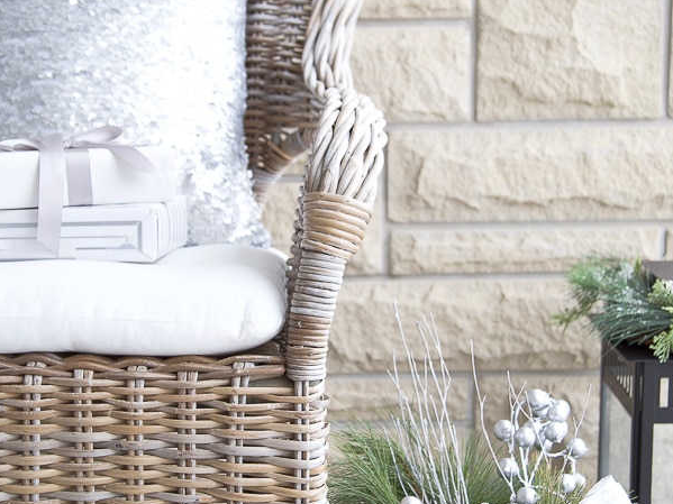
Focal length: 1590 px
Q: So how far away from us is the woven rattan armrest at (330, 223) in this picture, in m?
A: 1.640 metres
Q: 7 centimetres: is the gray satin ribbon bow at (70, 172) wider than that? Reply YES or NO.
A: YES
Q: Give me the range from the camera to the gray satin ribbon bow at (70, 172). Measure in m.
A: 1.758 metres
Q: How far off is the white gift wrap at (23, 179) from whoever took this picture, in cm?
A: 175.5 centimetres
